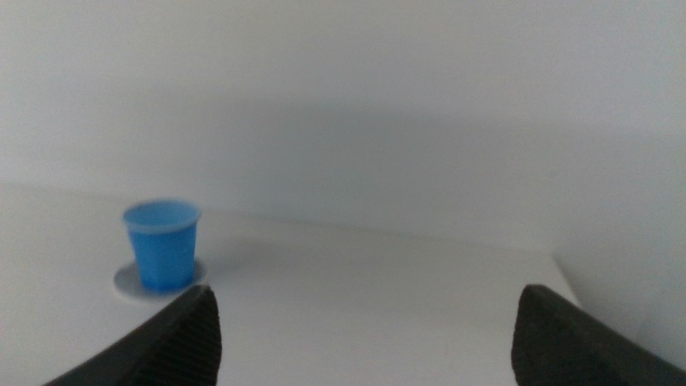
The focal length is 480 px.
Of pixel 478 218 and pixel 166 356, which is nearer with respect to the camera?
pixel 166 356

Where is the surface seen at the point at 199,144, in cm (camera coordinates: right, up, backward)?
(-18.0, 6.8, -64.1)

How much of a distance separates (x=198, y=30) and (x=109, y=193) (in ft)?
0.88

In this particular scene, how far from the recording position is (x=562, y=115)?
57.5 centimetres

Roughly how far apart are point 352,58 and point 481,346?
0.35 metres

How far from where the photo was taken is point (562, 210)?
0.61 m

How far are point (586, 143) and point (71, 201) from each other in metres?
0.68

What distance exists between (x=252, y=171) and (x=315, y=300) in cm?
22.4

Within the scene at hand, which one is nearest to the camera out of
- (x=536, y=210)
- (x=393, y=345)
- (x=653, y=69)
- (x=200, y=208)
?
(x=393, y=345)

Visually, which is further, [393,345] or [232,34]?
[232,34]

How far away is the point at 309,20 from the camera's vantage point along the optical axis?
57.1 cm

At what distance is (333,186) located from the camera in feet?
2.10

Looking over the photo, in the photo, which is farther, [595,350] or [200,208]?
[200,208]

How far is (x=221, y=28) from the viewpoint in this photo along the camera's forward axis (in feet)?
1.92

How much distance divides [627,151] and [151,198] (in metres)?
0.62

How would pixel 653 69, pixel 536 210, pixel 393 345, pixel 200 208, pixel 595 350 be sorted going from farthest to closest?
pixel 200 208 > pixel 536 210 > pixel 653 69 > pixel 393 345 > pixel 595 350

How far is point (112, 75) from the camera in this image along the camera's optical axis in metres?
0.62

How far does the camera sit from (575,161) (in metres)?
0.59

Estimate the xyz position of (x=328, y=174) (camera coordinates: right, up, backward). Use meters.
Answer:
(-0.010, 0.028, -0.636)

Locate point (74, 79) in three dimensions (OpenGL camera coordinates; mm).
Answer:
(-341, 151, -634)

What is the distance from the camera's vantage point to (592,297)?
25.36 inches

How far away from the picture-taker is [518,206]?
0.62 metres

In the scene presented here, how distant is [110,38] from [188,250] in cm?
31.1
